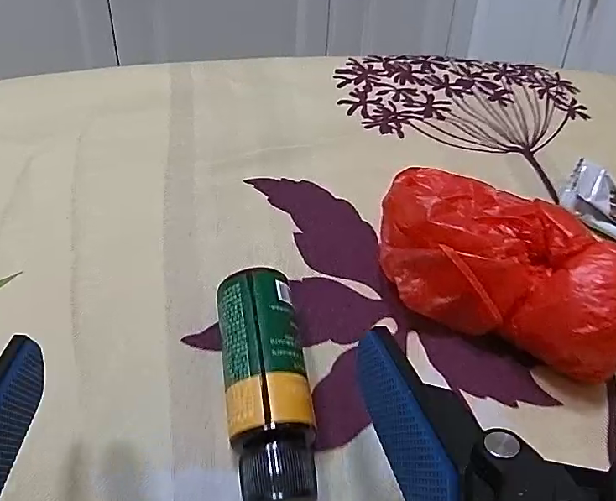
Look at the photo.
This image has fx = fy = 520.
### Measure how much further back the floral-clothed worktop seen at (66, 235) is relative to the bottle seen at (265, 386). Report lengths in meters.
~0.055 m

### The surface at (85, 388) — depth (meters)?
~0.145 m

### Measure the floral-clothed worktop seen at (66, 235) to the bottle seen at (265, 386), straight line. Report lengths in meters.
~0.108 m

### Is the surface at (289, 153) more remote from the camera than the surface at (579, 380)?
Yes

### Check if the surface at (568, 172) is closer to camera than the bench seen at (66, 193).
No

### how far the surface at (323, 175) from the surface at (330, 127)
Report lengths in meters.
~0.037 m

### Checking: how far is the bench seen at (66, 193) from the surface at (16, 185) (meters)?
~0.028 m

